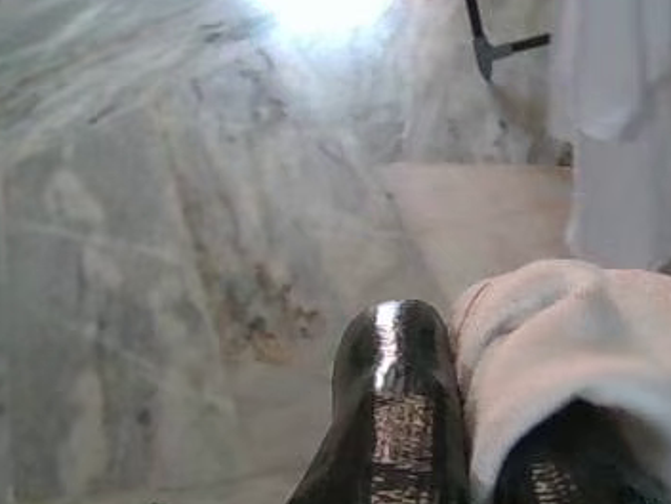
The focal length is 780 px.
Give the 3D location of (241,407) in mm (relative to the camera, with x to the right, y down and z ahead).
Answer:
(-113, 191, 946)

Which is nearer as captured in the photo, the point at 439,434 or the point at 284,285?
the point at 439,434

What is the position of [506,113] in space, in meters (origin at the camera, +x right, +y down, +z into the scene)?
(0.255, -0.204, 1.139)

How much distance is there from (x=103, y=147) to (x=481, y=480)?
4.549 feet

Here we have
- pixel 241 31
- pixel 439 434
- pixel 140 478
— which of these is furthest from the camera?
pixel 241 31

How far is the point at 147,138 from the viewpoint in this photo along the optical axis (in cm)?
135.8

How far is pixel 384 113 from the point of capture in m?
1.22

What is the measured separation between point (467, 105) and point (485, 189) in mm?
181

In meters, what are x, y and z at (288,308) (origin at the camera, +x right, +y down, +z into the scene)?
(-0.059, 0.075, 1.023)

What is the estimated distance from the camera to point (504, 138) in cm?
110.6

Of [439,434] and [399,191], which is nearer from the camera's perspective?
[439,434]

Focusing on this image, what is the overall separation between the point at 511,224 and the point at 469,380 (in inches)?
37.64

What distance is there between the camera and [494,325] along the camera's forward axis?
0.258 ft

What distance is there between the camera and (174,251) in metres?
1.16

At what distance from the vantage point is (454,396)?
0.221ft

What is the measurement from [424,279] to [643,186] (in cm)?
33.3

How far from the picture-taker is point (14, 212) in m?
1.33

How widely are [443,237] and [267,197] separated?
0.957ft

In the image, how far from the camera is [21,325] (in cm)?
115.1

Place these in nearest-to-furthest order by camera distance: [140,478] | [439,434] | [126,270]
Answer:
[439,434] → [140,478] → [126,270]

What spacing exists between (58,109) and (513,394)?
1.55 m

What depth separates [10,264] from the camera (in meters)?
1.25

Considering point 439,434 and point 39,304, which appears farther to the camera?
point 39,304
